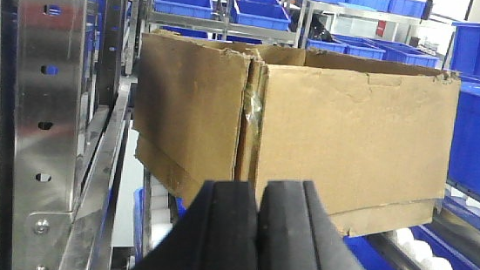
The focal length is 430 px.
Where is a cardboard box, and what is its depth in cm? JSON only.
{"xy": [360, 126], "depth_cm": 47.6}
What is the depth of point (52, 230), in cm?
39.0
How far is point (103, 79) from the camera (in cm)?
84.1
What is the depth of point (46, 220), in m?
0.39
